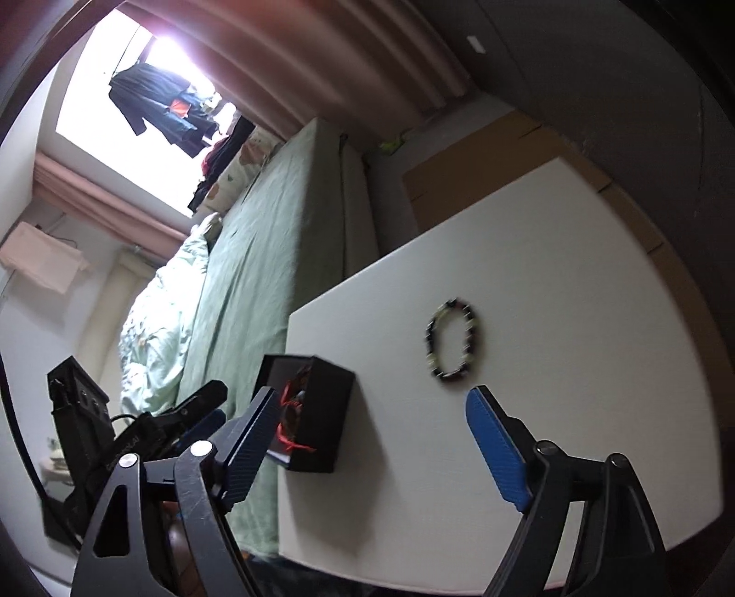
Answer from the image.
Ranking point (333, 396) and point (200, 126) by depth, the farther comes out as point (200, 126).
The real-world distance between point (333, 396) and point (200, 126) is approximately 90.6 in.
In camera coordinates, point (161, 219) has a depth of 64.6 in.
The Euclidean distance from point (212, 272) to point (379, 368) measures 45.2 in.
Of point (379, 368) and point (188, 222), the one in front from the camera's view is point (379, 368).
In camera coordinates, point (212, 272) has a depth of 44.7 in.
From the viewpoint of this photo, point (477, 260) is 9.9 in away.
The distance separating point (161, 219) and point (188, 222) is roughly 9.3 in.
